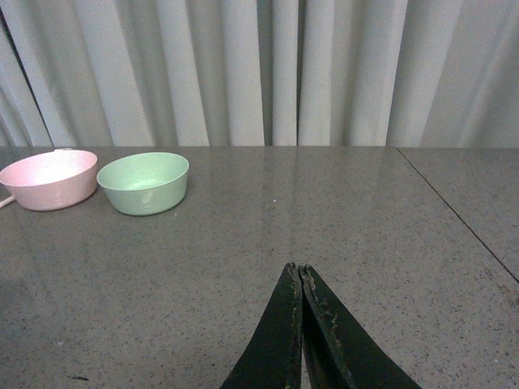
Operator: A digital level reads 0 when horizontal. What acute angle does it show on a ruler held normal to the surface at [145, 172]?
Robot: 21 deg
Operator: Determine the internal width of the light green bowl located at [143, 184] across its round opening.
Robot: 12 cm
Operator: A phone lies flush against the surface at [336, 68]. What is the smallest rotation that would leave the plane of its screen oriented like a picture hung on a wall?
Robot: 0 deg
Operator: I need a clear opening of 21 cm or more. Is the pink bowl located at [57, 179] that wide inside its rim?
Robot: No
